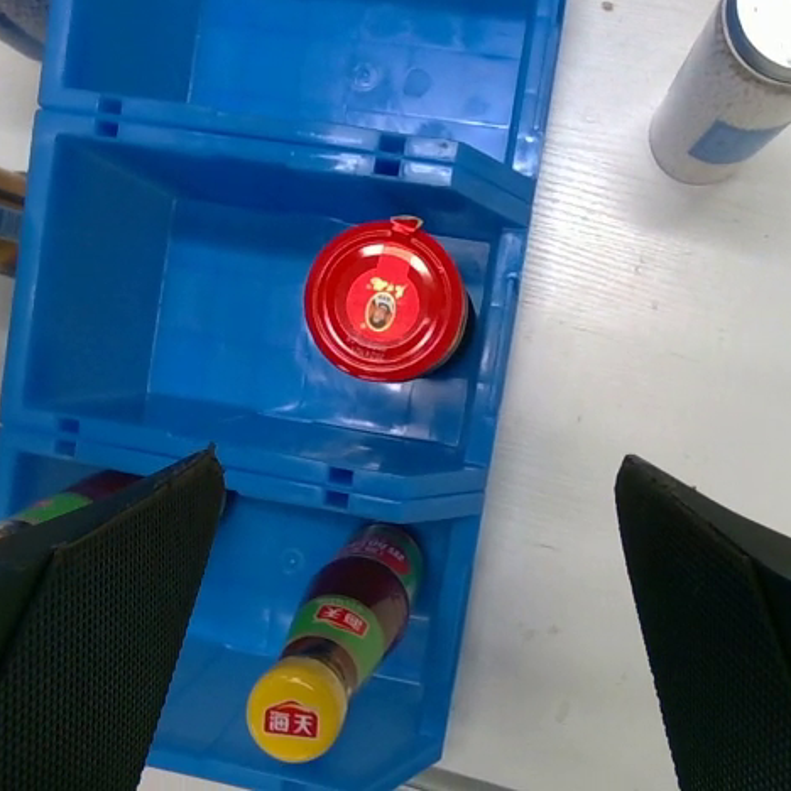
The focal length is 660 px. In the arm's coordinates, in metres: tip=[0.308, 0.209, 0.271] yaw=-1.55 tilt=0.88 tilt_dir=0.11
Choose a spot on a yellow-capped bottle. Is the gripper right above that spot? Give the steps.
Yellow-capped bottle: pixel (352, 617)
Going straight down, the gripper lands at: (474, 422)
Offset right in the picture ≈ -0.045 m
Offset up in the picture ≈ -0.077 m
Picture right, in the arm's axes = (cos(yaw), sin(yaw)) = (cos(-1.55), sin(-1.55)) = (0.021, -1.000)
Picture up, in the arm's axes = (-sin(yaw), cos(yaw)) = (1.000, 0.021)
Move = offset right × picture right + offset up × picture up = -0.045 × (0.021, -1.000) + (-0.077) × (1.000, 0.021) = (-0.078, 0.043) m
Goal = tip + move = (0.308, 0.209) + (-0.078, 0.043) = (0.230, 0.252) m
Distance to move = √((-0.078)² + 0.043²) = 0.089 m
Lined up (within 0.02 m)? 0.089 ≥ 0.02, so no
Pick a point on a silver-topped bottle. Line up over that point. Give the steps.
Silver-topped bottle: pixel (780, 39)
Going straight down, the gripper lands at: (474, 422)
Offset right in the picture ≈ 0.119 m
Offset up in the picture ≈ 0.149 m
Picture right, in the arm's axes = (cos(yaw), sin(yaw)) = (cos(-1.55), sin(-1.55)) = (0.021, -1.000)
Picture up, in the arm's axes = (-sin(yaw), cos(yaw)) = (1.000, 0.021)
Move = offset right × picture right + offset up × picture up = 0.119 × (0.021, -1.000) + 0.149 × (1.000, 0.021) = (0.151, -0.116) m
Goal = tip + move = (0.308, 0.209) + (0.151, -0.116) = (0.459, 0.093) m
Distance to move = √(0.151² + (-0.116)²) = 0.190 m
Lined up before the move (within 0.02 m)? 0.190 ≥ 0.02, so no
